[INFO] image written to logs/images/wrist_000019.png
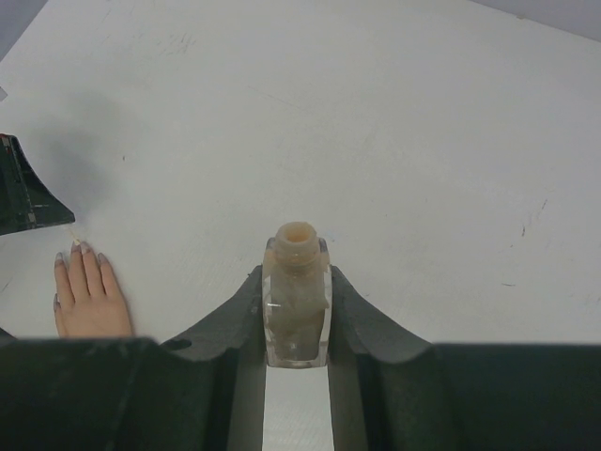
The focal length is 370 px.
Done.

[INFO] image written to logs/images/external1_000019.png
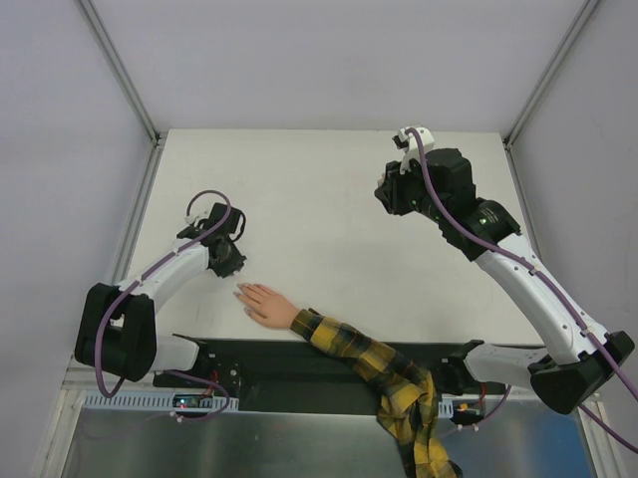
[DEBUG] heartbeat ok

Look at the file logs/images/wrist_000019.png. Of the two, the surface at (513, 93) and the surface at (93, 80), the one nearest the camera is the surface at (513, 93).
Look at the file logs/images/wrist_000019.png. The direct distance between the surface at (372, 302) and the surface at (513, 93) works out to 12.9 inches.
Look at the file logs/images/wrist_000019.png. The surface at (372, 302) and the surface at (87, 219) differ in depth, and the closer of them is the surface at (372, 302).
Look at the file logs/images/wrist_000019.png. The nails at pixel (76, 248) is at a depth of 18.7 inches.
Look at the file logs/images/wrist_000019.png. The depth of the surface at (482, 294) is 16.4 inches.
